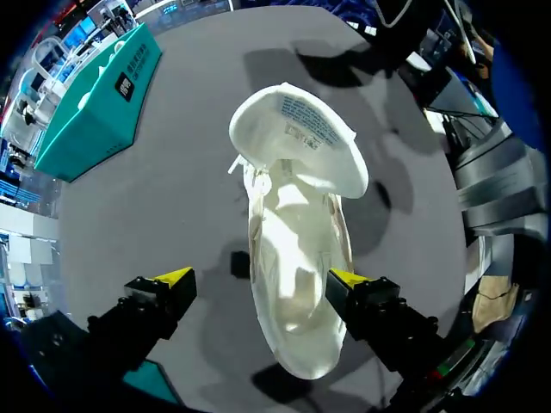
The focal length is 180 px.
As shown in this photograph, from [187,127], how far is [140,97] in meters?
0.181

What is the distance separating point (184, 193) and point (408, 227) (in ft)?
1.068

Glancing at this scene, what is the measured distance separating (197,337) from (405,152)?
0.428 m

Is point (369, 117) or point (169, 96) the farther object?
point (169, 96)

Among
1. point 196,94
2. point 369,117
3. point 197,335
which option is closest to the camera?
point 197,335

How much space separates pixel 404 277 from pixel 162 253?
0.347 meters

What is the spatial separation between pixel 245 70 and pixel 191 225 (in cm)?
29.9

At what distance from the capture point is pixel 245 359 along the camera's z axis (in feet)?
0.605

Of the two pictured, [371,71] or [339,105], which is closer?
[339,105]

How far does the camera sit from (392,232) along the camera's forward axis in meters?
0.209

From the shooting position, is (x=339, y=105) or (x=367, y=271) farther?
(x=339, y=105)

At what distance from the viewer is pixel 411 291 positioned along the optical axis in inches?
7.44

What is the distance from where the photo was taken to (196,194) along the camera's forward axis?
23.2 centimetres

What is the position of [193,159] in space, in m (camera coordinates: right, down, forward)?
(-0.111, -0.068, 0.243)

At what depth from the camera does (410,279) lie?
193 mm

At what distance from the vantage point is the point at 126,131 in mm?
237

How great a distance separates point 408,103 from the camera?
25.5 cm

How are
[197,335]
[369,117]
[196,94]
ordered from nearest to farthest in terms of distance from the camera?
1. [197,335]
2. [369,117]
3. [196,94]

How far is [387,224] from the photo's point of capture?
21.2 centimetres

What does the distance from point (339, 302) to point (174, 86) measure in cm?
43.3

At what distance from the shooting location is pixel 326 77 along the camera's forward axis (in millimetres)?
268

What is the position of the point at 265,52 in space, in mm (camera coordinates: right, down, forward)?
(-9, -335, 291)

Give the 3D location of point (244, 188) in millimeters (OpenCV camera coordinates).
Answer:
(-33, -23, 231)
